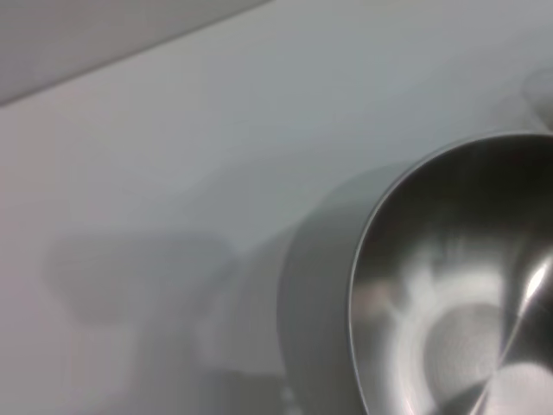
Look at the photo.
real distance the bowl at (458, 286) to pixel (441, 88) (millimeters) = 151
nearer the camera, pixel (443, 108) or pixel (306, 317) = pixel (306, 317)
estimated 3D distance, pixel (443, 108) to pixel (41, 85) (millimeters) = 272
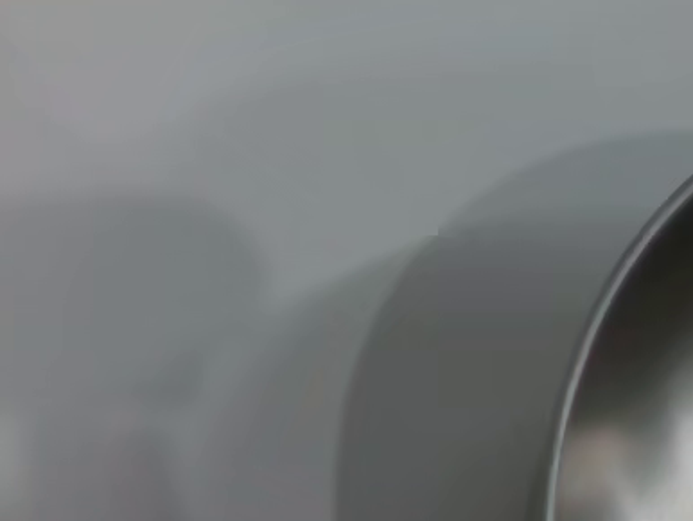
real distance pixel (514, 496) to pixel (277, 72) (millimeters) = 123
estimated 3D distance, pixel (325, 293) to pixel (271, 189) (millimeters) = 30
